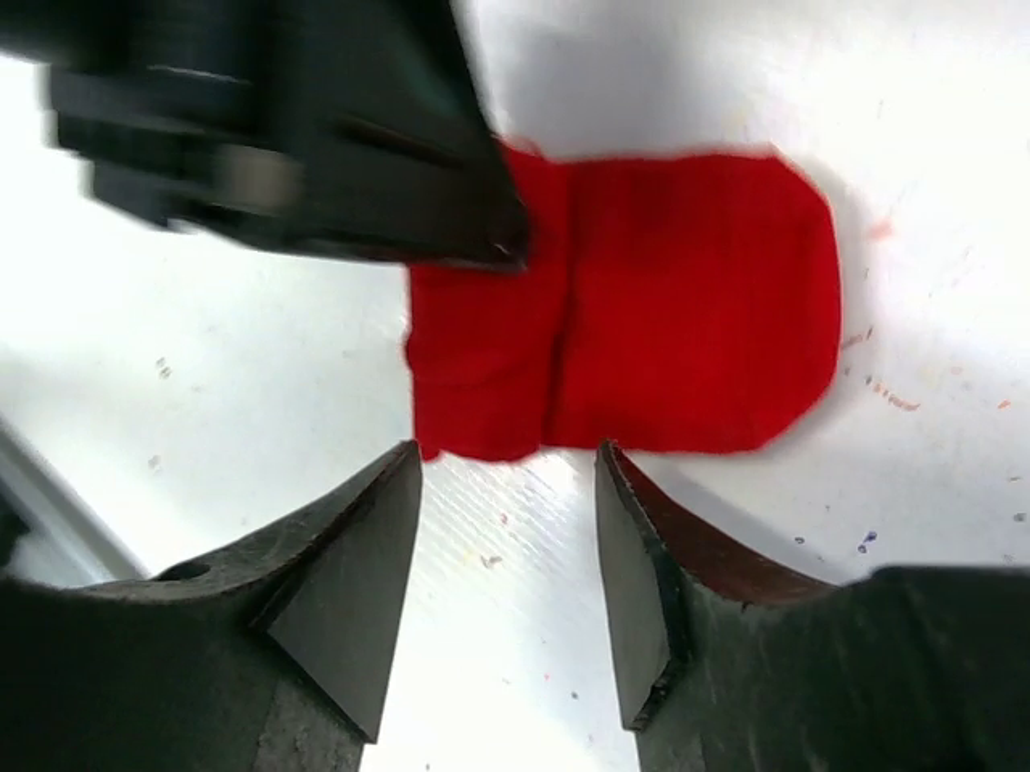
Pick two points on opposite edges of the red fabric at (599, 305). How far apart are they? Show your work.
Actual size ≈ 11.3 cm
Edges: (411, 305), (839, 305)
Size in the image = 839 - 411 = 428 px
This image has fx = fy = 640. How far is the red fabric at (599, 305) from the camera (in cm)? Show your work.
Distance = focal length × actual size / size in the image = 640 × 11.3 / 428 = 16.9 cm
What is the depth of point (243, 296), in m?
0.243
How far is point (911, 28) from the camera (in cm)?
15.3
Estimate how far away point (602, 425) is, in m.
0.182
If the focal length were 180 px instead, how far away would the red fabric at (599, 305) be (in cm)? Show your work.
Distance = focal length × actual size / size in the image = 180 × 11.3 / 428 = 4.8 cm
